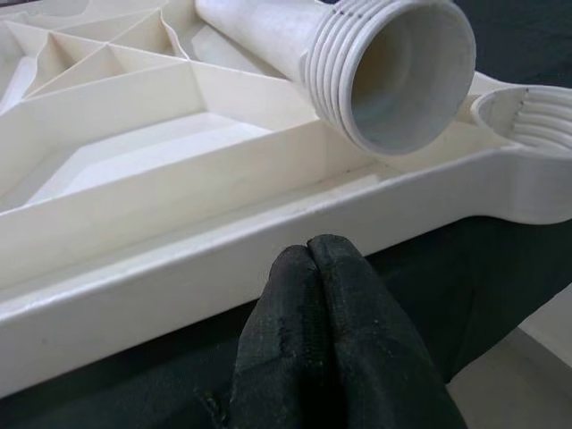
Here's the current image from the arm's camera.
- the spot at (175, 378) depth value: 0.117 m.
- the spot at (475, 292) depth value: 0.159 m.
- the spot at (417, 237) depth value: 0.149 m.
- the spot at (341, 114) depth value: 0.122 m.
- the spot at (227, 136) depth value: 0.219 m.
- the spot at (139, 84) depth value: 0.219 m.
